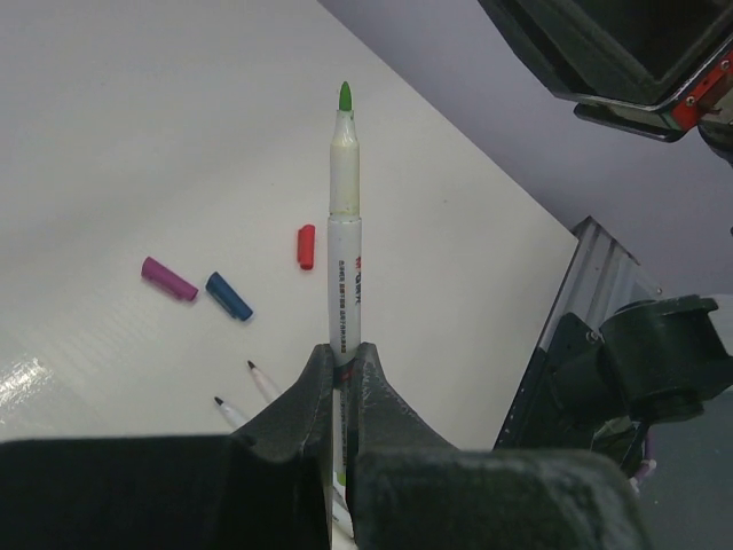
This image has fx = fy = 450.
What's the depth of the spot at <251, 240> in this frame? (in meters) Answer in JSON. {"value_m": 0.369}
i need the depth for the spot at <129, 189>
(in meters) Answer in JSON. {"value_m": 0.341}
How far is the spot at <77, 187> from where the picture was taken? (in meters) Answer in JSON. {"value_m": 0.323}
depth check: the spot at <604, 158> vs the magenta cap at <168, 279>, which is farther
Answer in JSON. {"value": "spot at <604, 158>"}
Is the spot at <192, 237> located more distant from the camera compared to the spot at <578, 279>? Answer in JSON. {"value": false}
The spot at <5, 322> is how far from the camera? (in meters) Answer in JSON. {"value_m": 0.263}
